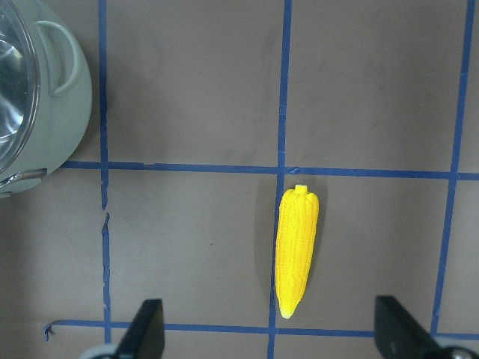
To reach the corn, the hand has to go right.
